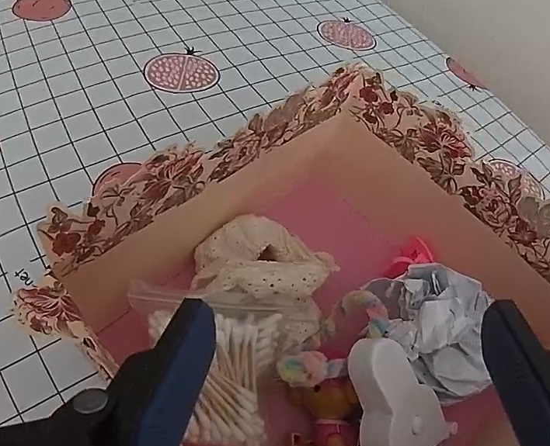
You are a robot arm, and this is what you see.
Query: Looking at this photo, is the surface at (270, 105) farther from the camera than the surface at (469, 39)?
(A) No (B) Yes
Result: A
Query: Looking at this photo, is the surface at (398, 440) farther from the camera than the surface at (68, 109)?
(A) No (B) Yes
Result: A
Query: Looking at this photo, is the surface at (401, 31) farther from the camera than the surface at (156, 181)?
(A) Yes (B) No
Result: A
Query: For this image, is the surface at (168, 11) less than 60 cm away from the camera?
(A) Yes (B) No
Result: A
